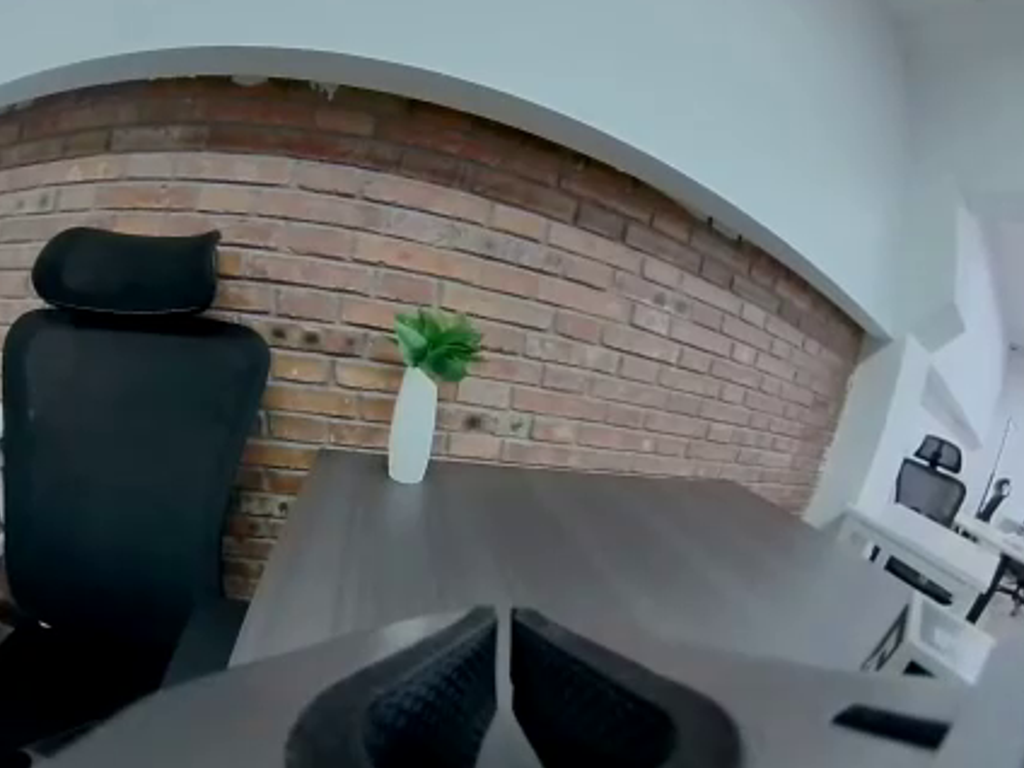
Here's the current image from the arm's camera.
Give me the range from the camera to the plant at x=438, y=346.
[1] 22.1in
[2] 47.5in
[1] 22.1in
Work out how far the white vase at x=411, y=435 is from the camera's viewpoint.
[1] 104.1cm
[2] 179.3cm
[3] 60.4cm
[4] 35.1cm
[3] 60.4cm
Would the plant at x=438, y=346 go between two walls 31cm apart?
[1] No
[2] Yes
[2] Yes
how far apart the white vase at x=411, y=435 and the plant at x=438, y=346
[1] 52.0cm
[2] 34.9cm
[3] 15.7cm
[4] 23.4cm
[3] 15.7cm
